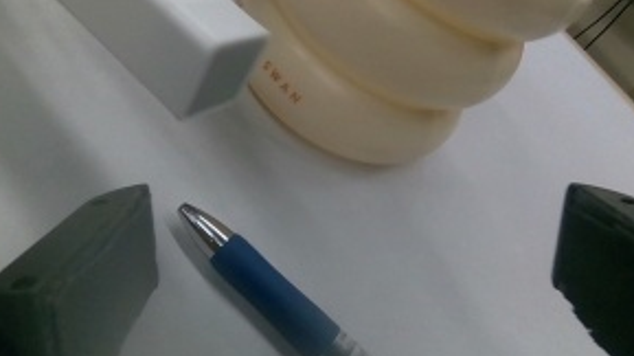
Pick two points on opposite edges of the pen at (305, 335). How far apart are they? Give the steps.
Real size ≈ 1.2 cm
Edges: (294, 348), (325, 314)
Size in the image = sqrt((325 - 294)^2 + (348 - 314)^2) = 46 px
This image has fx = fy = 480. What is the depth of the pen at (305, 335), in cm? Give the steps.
Depth = focal length * real size / size in the image = 480 * 1.2 / 46 = 12.5 cm
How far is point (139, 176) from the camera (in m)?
0.136
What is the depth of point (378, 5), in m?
0.133
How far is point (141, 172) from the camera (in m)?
0.137
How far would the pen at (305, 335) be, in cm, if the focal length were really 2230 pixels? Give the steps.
Depth = focal length * real size / size in the image = 2230 * 1.2 / 46 = 58.2 cm
